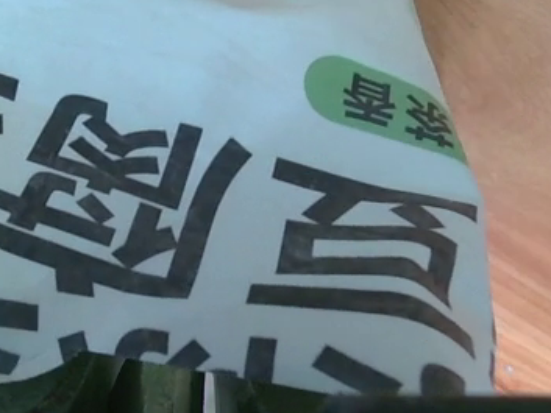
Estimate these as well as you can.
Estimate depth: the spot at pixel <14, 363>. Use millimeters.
About 66 mm.
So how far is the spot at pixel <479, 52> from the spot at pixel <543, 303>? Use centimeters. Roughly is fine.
About 11 cm.
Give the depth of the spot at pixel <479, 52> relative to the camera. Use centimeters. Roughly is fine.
About 22 cm.
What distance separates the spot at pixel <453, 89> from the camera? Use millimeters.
About 230 mm.
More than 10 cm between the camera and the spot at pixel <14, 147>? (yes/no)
No.
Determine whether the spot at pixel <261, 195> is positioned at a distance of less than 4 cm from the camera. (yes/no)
No.
